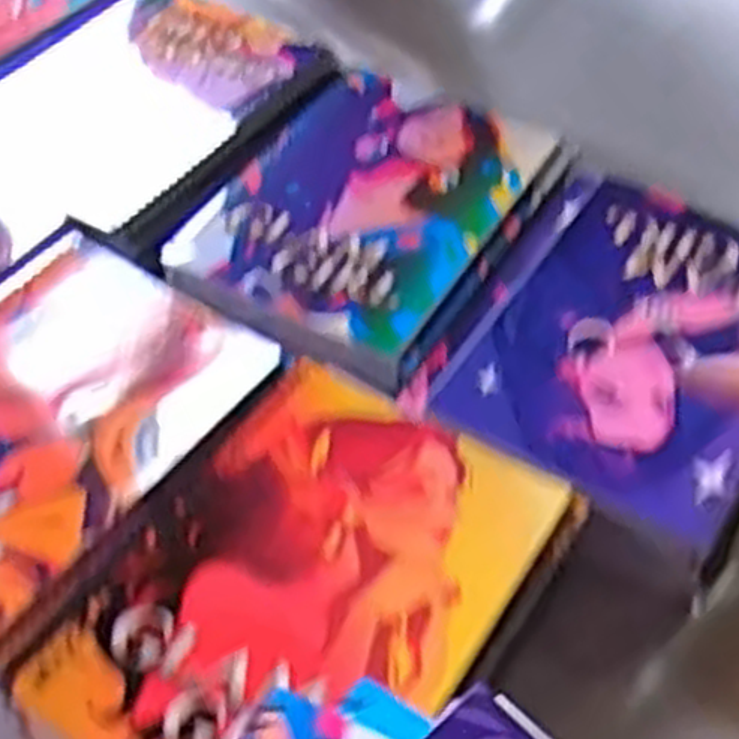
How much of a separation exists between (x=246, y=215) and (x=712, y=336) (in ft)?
0.855

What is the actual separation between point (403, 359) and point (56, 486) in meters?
0.177

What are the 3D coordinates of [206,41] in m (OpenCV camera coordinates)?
(-0.103, -0.209, 0.727)

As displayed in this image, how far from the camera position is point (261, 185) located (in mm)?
648

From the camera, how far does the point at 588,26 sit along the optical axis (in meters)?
0.808

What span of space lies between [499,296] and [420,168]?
11.3 centimetres

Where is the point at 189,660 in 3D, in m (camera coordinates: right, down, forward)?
(-0.071, 0.116, 0.464)

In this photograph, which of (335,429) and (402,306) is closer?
(335,429)

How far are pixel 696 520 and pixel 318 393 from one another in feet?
0.608

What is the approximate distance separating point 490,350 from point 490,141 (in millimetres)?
168

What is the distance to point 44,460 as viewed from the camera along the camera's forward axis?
0.531 meters

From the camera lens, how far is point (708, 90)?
77.2 cm

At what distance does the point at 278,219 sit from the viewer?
0.631 m

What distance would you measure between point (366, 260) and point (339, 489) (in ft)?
0.486

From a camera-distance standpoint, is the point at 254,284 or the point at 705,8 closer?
the point at 254,284

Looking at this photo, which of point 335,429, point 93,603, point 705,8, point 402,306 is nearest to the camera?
point 93,603

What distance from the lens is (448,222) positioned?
62.7 centimetres

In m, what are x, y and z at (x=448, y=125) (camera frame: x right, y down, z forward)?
(0.048, -0.147, 0.676)

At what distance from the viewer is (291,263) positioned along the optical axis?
611mm

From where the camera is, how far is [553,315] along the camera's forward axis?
569 millimetres

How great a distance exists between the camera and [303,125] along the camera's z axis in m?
0.683

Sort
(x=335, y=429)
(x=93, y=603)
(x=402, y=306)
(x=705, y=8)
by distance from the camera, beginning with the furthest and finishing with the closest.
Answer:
1. (x=705, y=8)
2. (x=402, y=306)
3. (x=335, y=429)
4. (x=93, y=603)
